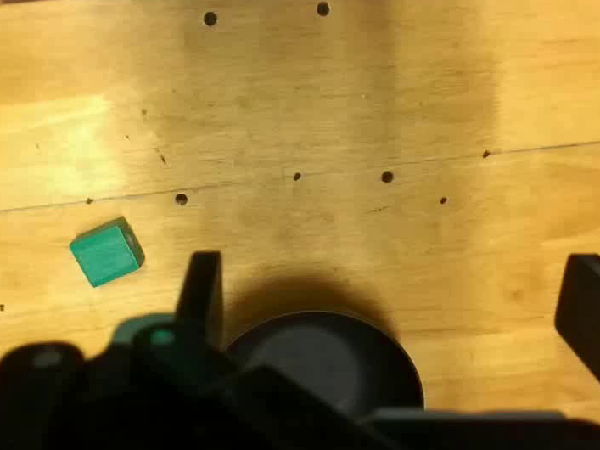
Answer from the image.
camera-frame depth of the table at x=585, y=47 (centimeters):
47.8
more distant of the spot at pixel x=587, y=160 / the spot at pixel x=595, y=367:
spot at pixel x=587, y=160
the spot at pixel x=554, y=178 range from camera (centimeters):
49.7
